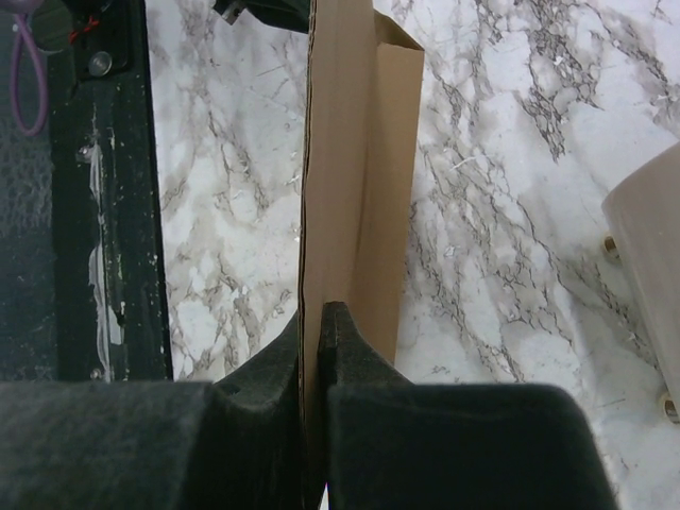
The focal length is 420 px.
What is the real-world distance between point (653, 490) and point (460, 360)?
0.161m

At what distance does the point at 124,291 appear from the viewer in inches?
16.74

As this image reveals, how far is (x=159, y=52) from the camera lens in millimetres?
457

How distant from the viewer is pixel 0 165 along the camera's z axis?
0.482 meters

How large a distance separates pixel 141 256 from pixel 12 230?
6.81 inches

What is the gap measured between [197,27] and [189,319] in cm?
31.4

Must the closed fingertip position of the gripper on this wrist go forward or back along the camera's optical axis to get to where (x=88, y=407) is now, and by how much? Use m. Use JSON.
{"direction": "back", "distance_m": 0.116}

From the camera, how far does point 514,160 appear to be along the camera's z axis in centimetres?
35.7

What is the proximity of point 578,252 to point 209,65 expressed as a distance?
15.76 inches

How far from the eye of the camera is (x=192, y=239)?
0.416m

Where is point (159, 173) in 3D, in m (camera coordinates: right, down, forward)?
(-0.190, -0.087, 0.435)

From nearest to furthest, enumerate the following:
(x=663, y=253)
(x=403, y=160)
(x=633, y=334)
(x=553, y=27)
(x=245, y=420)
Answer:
(x=245, y=420), (x=663, y=253), (x=403, y=160), (x=633, y=334), (x=553, y=27)

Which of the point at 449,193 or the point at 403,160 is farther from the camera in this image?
the point at 449,193

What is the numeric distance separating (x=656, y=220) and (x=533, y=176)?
164mm

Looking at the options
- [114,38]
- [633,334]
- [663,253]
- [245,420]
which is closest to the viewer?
[245,420]

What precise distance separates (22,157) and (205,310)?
0.980 feet

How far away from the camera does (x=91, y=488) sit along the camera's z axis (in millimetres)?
29

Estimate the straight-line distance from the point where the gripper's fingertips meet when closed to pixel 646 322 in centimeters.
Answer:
21.8

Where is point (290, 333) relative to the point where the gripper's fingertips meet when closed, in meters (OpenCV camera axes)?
(-0.007, 0.002, -0.039)

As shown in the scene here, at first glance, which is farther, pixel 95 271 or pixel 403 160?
pixel 95 271

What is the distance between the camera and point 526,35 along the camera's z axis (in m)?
0.370

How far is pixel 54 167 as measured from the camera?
464 mm

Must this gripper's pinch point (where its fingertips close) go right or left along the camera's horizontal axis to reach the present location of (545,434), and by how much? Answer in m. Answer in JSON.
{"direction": "right", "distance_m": 0.022}

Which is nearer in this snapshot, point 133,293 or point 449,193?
point 449,193

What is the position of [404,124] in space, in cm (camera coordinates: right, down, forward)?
(3.6, -7.7, 24.5)

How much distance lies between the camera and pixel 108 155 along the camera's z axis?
0.452 m

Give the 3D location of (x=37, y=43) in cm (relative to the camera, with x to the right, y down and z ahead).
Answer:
(-36.5, -25.6, 49.5)
